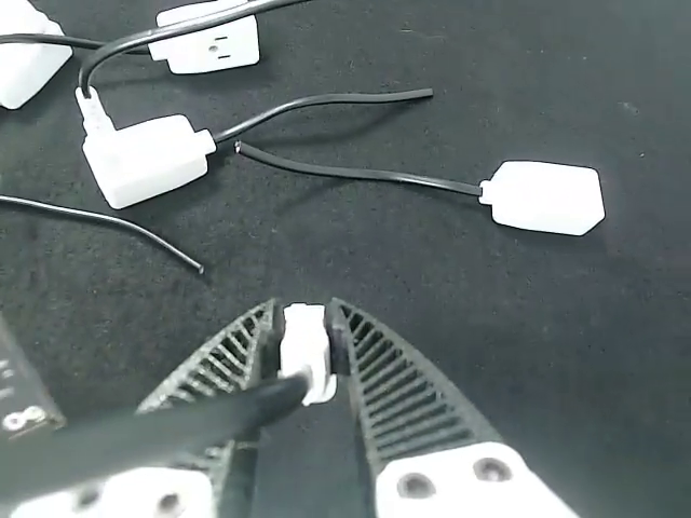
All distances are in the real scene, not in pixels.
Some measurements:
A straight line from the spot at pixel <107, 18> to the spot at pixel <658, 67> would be 32.8 centimetres long.
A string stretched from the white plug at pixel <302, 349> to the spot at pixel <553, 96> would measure 23.8 centimetres.
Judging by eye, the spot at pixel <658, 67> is 29.9 centimetres from the camera.
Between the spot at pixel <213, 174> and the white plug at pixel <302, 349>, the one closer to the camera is the white plug at pixel <302, 349>.
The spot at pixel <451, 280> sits 22.9 centimetres from the camera.
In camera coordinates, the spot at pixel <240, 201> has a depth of 23.9 centimetres.
